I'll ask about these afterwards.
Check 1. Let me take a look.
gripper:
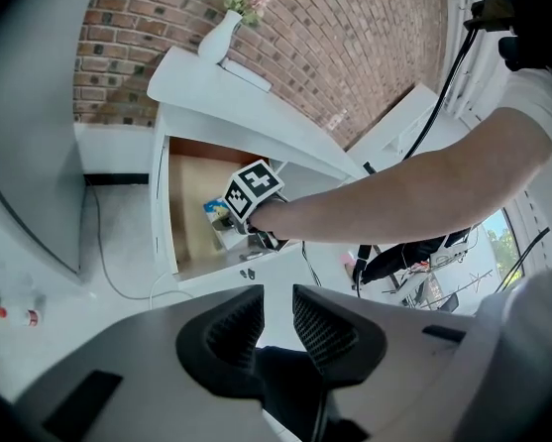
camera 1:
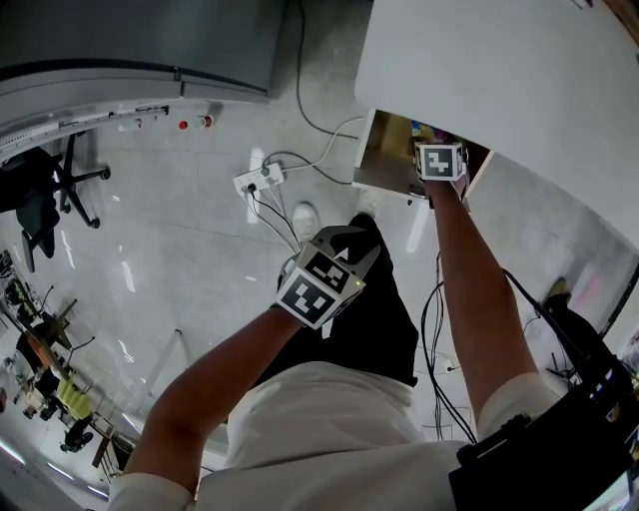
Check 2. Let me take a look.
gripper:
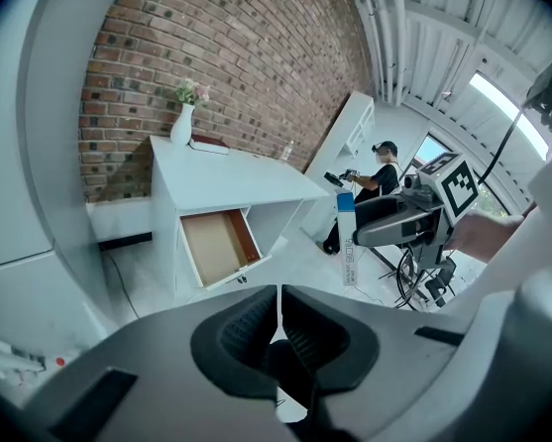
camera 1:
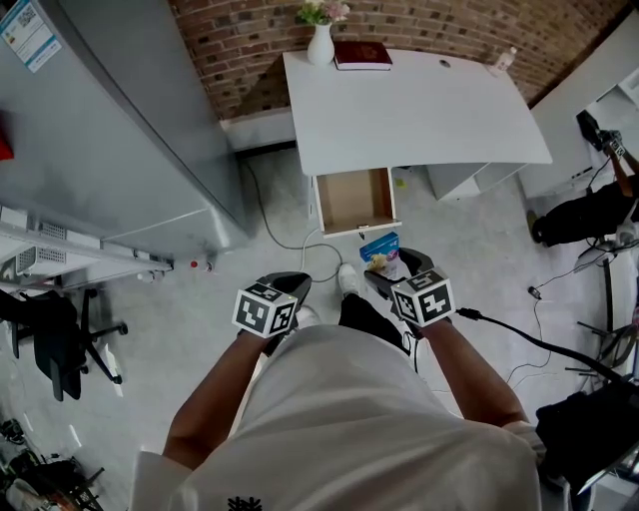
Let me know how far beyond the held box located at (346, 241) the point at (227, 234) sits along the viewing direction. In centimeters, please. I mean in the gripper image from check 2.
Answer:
55.6 cm.
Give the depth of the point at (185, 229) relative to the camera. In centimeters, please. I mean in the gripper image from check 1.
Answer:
34.0 cm.
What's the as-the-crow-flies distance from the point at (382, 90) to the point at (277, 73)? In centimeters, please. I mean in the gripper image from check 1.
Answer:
122.2 cm.
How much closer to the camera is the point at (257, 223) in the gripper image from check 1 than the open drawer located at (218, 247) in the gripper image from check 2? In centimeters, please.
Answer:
41.8 cm.
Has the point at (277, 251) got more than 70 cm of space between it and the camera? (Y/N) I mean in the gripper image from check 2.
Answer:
Y.
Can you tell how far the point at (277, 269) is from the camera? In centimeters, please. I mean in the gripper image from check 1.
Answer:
112.2 cm.
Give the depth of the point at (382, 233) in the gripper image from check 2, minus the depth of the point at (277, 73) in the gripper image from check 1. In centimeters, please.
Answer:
-46.6 cm.
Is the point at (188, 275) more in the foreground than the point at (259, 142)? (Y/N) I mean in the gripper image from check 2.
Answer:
Y.
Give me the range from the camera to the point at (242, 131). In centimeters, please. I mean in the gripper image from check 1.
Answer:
25.0 cm.
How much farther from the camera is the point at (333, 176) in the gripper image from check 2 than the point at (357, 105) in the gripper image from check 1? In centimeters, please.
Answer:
104.2 cm.
